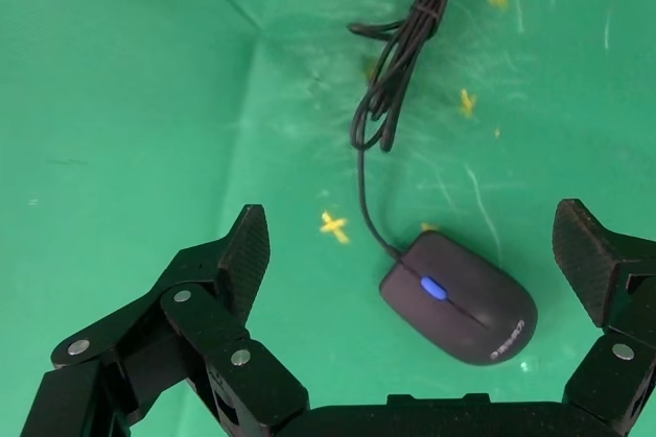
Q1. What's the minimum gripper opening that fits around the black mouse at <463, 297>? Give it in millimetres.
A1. 61 millimetres

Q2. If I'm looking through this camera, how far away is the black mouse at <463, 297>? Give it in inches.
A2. 10.6 inches

